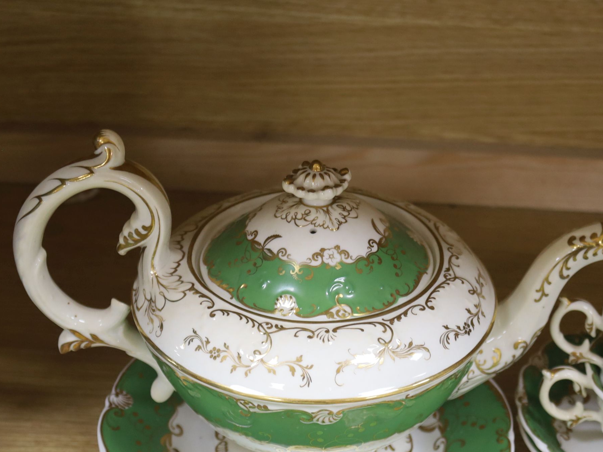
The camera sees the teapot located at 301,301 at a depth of 0.519 meters.
